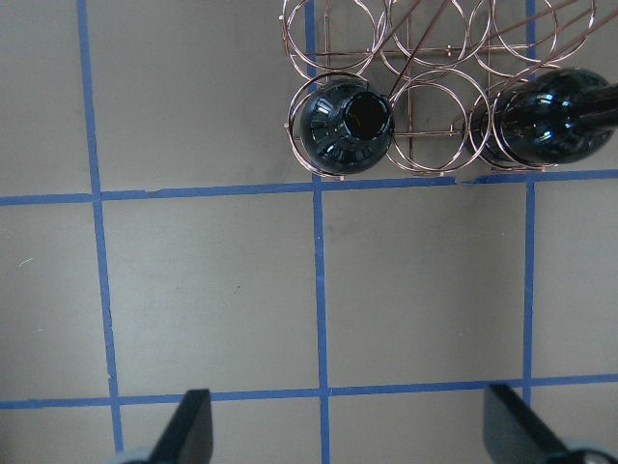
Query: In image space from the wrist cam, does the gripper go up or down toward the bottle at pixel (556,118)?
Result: up
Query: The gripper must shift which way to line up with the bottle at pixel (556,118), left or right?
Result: right
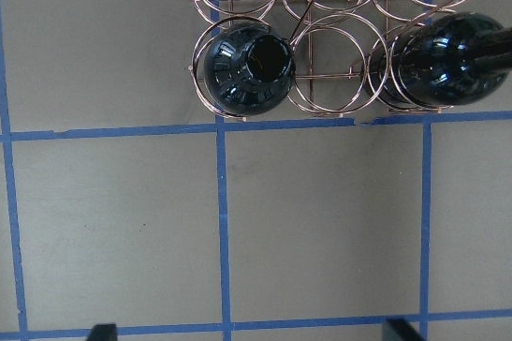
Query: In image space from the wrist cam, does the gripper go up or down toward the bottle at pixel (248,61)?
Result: up
